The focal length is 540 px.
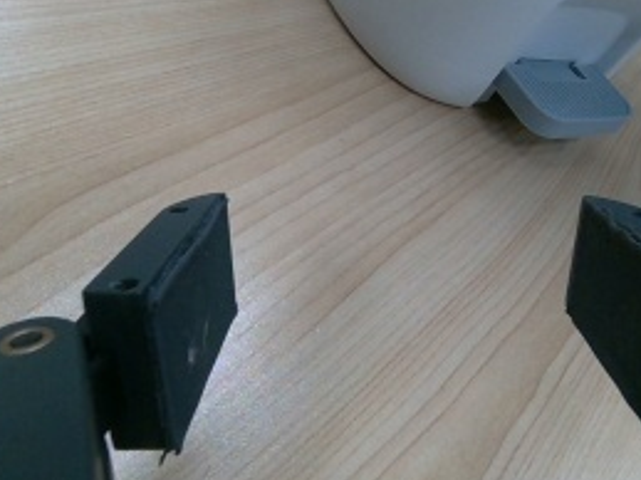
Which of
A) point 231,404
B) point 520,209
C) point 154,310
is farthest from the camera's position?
point 520,209

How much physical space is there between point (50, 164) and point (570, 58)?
22.8 centimetres

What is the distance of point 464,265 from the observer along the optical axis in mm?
198

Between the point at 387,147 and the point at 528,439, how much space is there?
123mm

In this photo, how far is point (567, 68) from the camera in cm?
25.1

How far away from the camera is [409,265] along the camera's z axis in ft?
0.62

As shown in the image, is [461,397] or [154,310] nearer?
[154,310]

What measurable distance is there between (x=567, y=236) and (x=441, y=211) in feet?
0.20

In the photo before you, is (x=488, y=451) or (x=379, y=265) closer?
(x=488, y=451)

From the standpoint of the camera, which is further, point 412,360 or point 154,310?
point 412,360

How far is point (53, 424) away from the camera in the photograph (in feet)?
0.20

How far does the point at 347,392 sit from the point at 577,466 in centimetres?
7.9

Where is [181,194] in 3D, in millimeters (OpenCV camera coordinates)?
(-44, -15, 178)

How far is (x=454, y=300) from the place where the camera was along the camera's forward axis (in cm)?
18.7

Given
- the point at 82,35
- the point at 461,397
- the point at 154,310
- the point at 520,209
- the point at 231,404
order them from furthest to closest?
the point at 520,209 > the point at 82,35 > the point at 461,397 > the point at 231,404 > the point at 154,310

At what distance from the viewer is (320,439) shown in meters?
0.15

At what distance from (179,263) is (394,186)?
13.9 cm

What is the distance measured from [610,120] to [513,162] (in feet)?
0.16

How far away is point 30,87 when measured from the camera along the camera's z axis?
0.18m

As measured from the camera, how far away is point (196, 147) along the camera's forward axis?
191 mm

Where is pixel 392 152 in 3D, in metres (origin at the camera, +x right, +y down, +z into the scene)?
(0.030, -0.036, 0.221)

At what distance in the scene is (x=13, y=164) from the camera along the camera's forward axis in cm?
16.6

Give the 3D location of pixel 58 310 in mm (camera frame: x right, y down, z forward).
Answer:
(-68, 18, 146)
